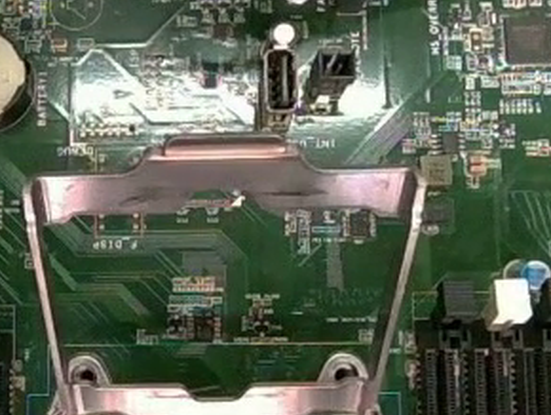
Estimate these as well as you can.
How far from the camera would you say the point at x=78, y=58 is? It's roughly 17 centimetres from the lens.
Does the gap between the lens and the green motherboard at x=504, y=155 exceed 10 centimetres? yep
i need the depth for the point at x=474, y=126 18 centimetres from the camera.
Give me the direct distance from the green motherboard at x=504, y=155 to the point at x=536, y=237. ~2 centimetres
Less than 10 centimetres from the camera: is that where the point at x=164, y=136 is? nope
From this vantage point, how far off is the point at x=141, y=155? Somewhere near 17 centimetres.
